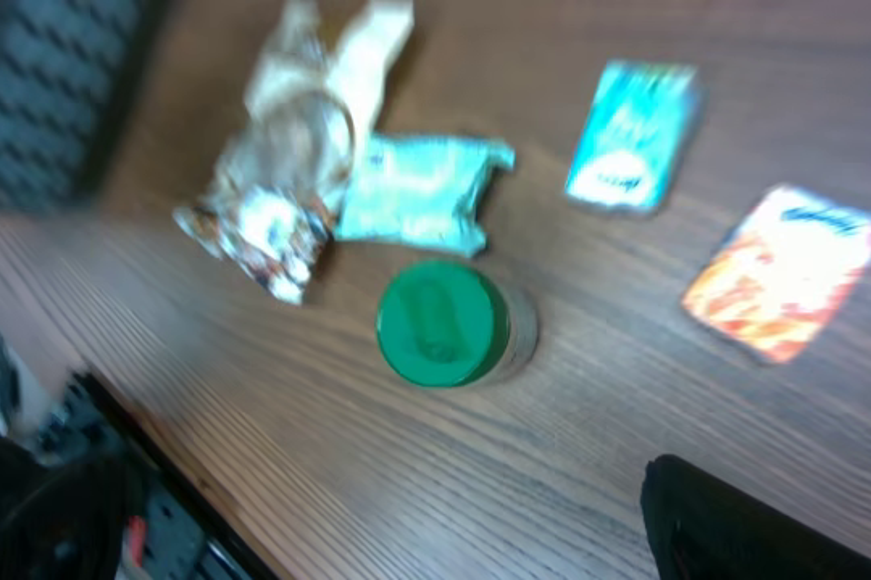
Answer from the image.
| the snack pouch at x=420, y=182 horizontal side vs hand | right |
| the packet at x=766, y=295 horizontal side vs hand | right |
| the snack pouch at x=420, y=182 depth along approach from the fingertips (centimeters) | 27.2 |
| tool tip to the packet at x=766, y=295 along axis (centimeters) | 15.0 |
